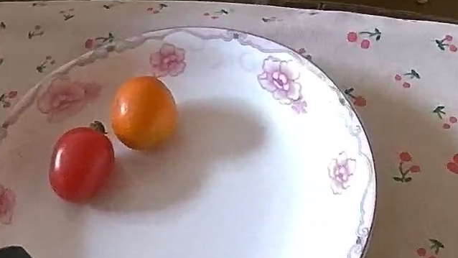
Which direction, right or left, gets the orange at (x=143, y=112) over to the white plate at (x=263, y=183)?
Right.

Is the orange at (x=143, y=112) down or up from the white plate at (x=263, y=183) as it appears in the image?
Up.

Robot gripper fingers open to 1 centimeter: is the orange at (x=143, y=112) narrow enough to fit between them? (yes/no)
No.

